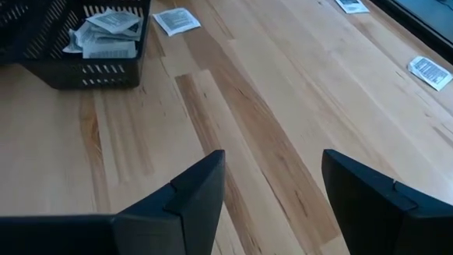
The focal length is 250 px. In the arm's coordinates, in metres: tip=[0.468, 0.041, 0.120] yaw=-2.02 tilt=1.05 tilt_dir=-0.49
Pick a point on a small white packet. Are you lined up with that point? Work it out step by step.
Small white packet: pixel (430, 72)
Going straight down, the gripper lands at: (256, 236)
Offset right in the picture ~ 0.260 m
Offset up in the picture ~ 0.233 m
Picture right, in the arm's axes = (cos(yaw), sin(yaw)) = (cos(-2.02), sin(-2.02)) = (-0.434, -0.901)
Picture up, in the arm's axes = (-sin(yaw), cos(yaw)) = (0.901, -0.434)
Move = offset right * picture right + offset up * picture up = 0.260 * (-0.434, -0.901) + 0.233 * (0.901, -0.434) = (0.097, -0.335) m
New position = tip + move = (0.468, 0.041) + (0.097, -0.335) = (0.565, -0.294) m
Distance to move = sqrt(0.097**2 + (-0.335)**2) = 0.349 m
Lined up (within 0.02 m)? 0.349 >= 0.02, so no
